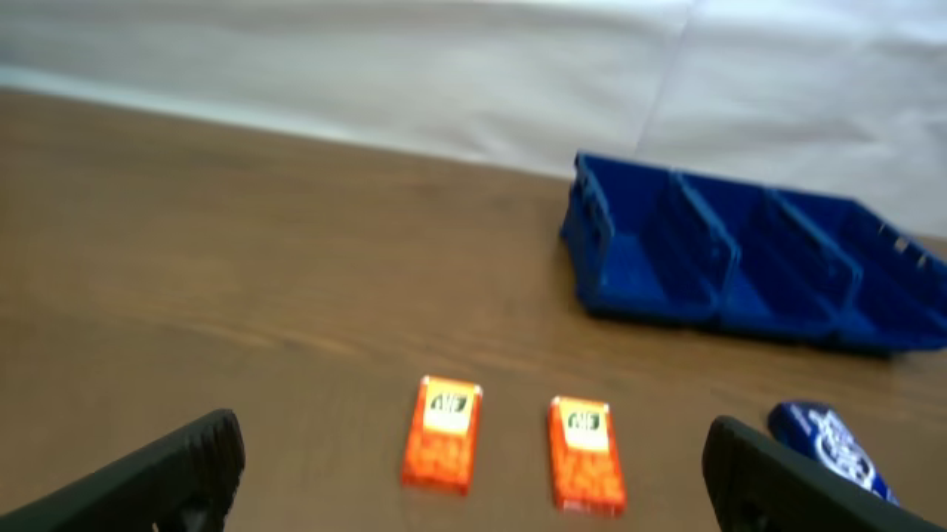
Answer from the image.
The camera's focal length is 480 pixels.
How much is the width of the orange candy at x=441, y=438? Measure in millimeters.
About 37 mm
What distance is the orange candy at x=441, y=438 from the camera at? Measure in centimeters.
About 26.4 cm
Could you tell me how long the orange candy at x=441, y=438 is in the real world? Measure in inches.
About 2.5 in
